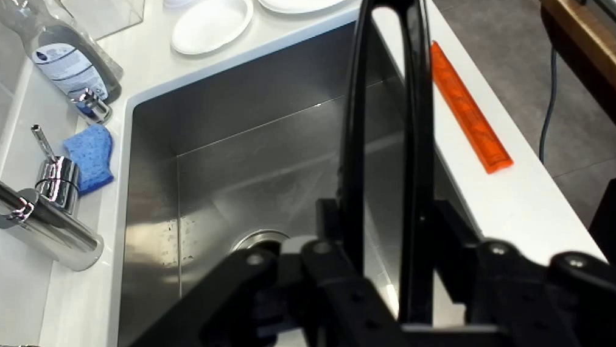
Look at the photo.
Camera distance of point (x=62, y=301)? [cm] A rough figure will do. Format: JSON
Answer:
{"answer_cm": 53}
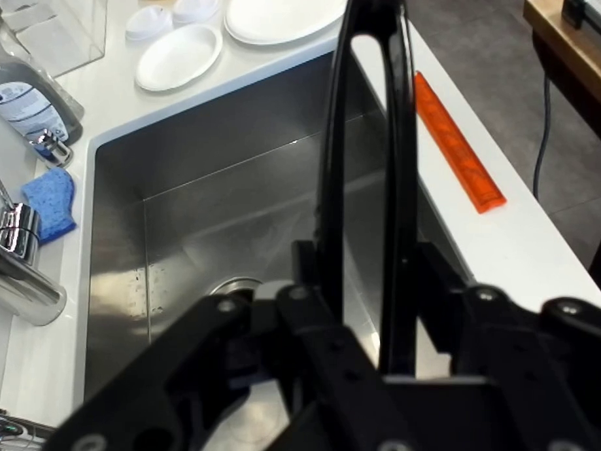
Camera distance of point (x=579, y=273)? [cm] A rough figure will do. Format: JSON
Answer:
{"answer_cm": 42}
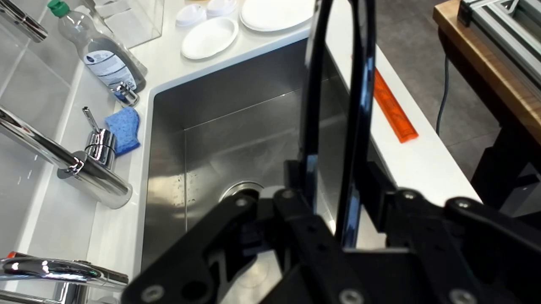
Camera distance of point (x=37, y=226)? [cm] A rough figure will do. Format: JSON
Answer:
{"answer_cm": 45}
